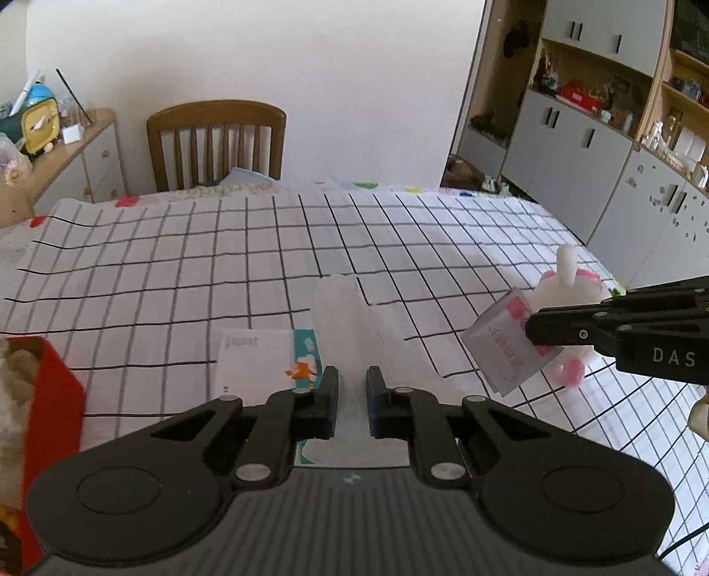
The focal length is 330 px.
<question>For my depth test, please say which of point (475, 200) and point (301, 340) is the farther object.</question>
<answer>point (475, 200)</answer>
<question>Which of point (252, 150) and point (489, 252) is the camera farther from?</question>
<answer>point (252, 150)</answer>
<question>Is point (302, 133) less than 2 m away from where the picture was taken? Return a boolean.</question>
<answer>true</answer>
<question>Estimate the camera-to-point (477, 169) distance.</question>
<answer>approximately 2.703 m</answer>
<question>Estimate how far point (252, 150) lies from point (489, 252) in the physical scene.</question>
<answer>approximately 0.834 m</answer>
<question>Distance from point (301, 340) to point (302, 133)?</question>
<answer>approximately 1.024 m</answer>
